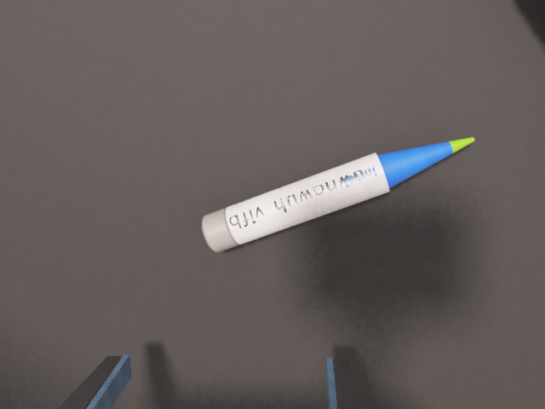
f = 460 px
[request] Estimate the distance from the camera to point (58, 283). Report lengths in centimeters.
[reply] About 19.9cm.
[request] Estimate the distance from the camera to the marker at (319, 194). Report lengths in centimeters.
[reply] About 16.4cm.
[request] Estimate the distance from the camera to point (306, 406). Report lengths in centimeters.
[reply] About 20.4cm.
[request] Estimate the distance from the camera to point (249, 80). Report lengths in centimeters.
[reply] About 17.1cm.
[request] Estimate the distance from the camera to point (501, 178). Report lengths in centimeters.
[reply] About 17.1cm.
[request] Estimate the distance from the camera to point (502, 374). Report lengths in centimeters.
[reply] About 19.2cm.
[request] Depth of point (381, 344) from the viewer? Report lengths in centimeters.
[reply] About 19.3cm.
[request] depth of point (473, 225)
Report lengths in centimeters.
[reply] About 17.7cm.
